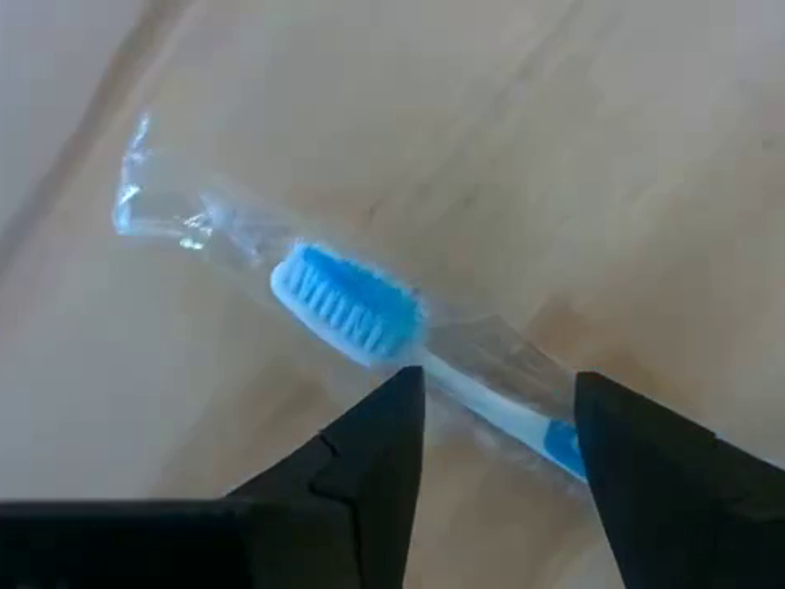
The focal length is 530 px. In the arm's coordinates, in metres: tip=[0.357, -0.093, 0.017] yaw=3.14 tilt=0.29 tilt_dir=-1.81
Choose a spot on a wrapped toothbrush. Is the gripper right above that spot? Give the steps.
Wrapped toothbrush: pixel (401, 334)
Where the gripper would land: (494, 381)
Gap right in the picture ≈ -0.021 m
Gap up in the picture ≈ 0.012 m
Picture right, in the arm's axes = (cos(yaw), sin(yaw)) = (cos(3.14), sin(3.14)) = (-1.000, 0.002)
Picture up, in the arm's axes = (-sin(yaw), cos(yaw)) = (-0.002, -1.000)
Move = gap right × picture right + gap up × picture up = -0.021 × (-1.000, 0.002) + 0.012 × (-0.002, -1.000) = (0.021, -0.012) m
New position = tip + move = (0.357, -0.093) + (0.021, -0.012) = (0.378, -0.105) m
Length of the move = √(0.021² + (-0.012)²) = 0.024 m
Lined up (within 0.02 m)? 0.024 ≥ 0.02, so no
